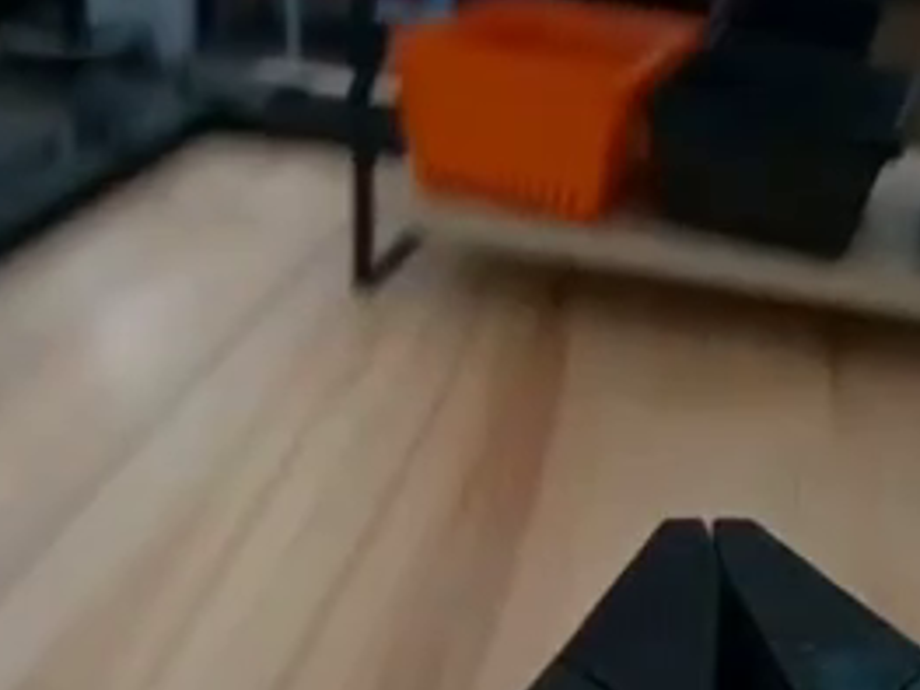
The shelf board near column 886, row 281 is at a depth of 516 millimetres.
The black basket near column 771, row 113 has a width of 102 millimetres.
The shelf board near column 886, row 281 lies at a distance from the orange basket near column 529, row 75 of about 184 millimetres.
